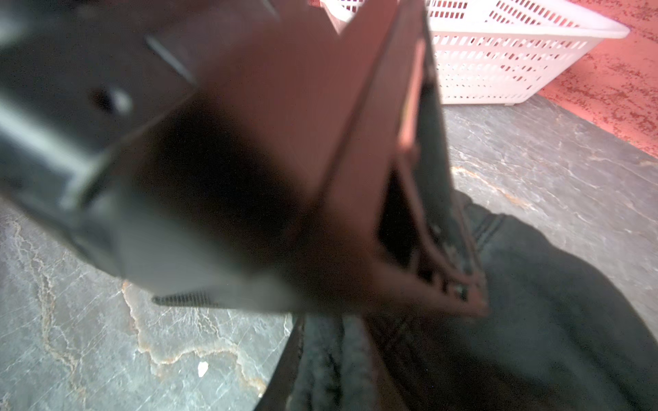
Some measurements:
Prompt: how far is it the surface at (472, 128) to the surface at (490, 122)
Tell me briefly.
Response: Approximately 37 millimeters.

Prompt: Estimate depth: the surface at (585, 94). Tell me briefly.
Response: Roughly 367 millimeters from the viewpoint.

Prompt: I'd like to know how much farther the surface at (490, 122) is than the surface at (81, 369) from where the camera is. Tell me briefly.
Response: About 188 millimeters.

